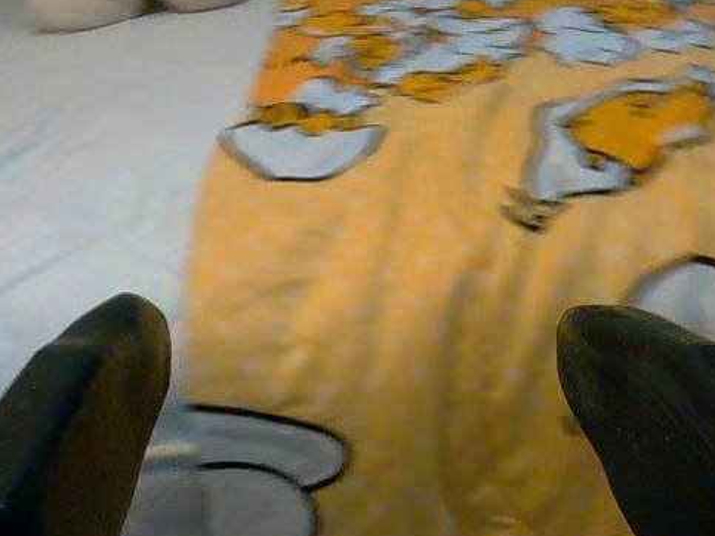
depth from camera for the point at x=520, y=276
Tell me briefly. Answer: The depth at the point at x=520, y=276 is 35.8 cm.
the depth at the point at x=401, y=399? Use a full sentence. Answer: Seen from the camera, the point at x=401, y=399 lies at a depth of 34.9 cm.
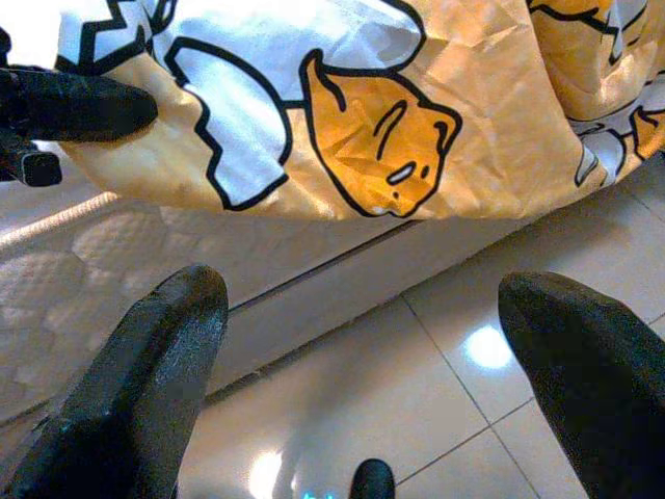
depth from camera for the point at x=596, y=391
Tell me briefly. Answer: The depth at the point at x=596, y=391 is 7.0 cm.
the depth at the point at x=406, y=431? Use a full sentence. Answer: Seen from the camera, the point at x=406, y=431 lies at a depth of 65.0 cm.
